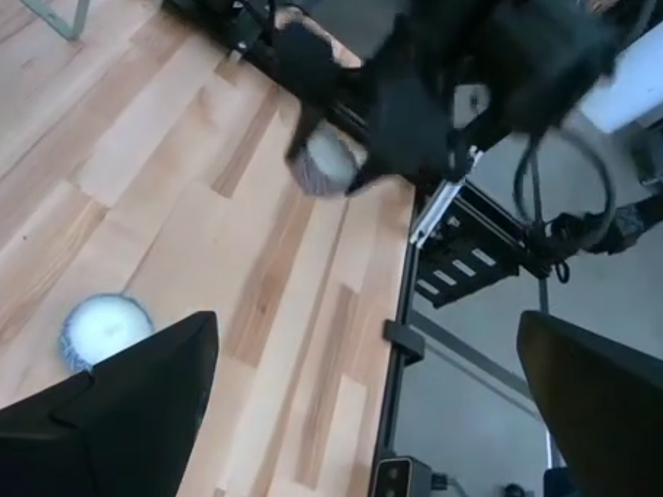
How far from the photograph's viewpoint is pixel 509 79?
0.291 meters

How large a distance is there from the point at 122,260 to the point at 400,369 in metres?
0.311

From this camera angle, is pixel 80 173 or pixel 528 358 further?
pixel 80 173

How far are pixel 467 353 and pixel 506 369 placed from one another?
24.1cm

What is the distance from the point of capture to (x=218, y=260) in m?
0.459

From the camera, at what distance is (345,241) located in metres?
0.572

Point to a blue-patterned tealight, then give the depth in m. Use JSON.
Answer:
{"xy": [101, 326], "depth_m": 0.337}

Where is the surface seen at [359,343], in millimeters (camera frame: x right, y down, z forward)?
(31, 103, 510)

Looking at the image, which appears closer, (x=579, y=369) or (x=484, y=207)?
(x=579, y=369)

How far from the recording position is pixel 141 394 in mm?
72

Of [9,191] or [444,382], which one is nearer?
[9,191]

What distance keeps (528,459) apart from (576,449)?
2.056m

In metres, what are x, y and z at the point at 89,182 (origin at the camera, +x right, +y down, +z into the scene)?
(-0.218, -0.060, 0.422)

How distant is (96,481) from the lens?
61 mm

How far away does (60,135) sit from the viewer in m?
0.426

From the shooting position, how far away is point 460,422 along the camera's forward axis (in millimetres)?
1732

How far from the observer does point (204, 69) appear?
0.575 metres

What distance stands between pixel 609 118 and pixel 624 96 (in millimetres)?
181
